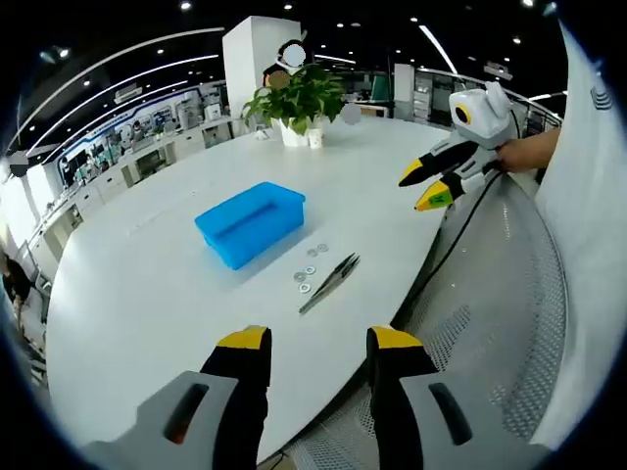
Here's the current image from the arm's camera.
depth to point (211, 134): 3276 mm
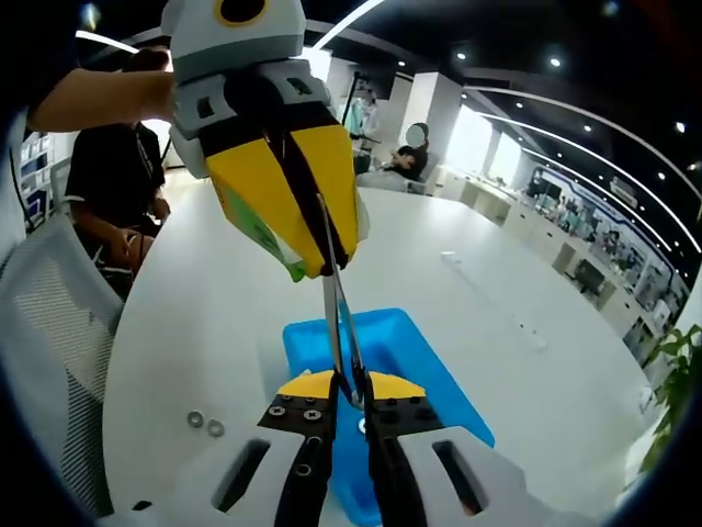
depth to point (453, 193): 3007 mm
